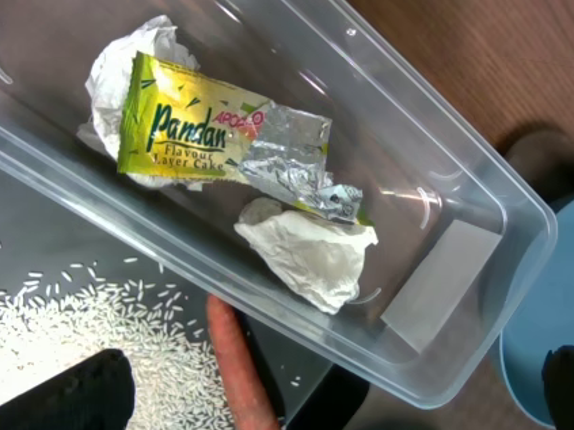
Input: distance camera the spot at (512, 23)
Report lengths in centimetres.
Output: 31.5
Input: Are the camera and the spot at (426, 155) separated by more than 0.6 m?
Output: no
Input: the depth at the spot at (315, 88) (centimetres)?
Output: 28.7
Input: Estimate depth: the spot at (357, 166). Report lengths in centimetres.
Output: 30.3
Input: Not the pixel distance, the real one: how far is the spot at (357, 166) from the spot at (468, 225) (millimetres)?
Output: 88
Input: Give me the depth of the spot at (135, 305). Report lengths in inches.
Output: 11.0
